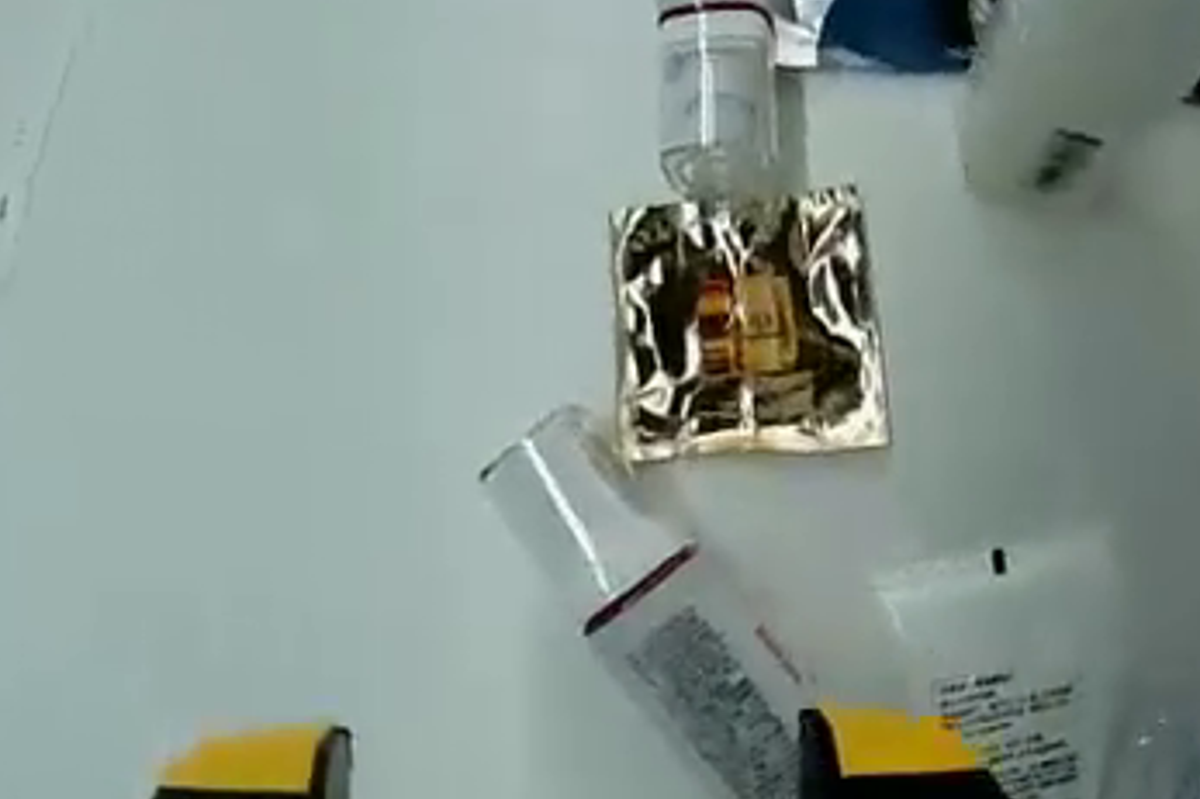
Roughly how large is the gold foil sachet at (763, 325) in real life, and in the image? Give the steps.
Real span: about 6.2 cm
Edge pixels: (622, 337), (873, 316)
Span in the image = sqrt((873 - 622)^2 + (337 - 316)^2) = 252 px
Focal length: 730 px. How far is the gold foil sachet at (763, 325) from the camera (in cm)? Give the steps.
Distance = focal length * real span / span in the image = 730 * 6.2 / 252 = 18.0 cm
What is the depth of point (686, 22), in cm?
15.9
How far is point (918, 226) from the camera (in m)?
0.163
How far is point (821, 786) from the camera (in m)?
0.083
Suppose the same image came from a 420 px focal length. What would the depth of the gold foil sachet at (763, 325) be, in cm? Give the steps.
Distance = focal length * real span / span in the image = 420 * 6.2 / 252 = 10.3 cm
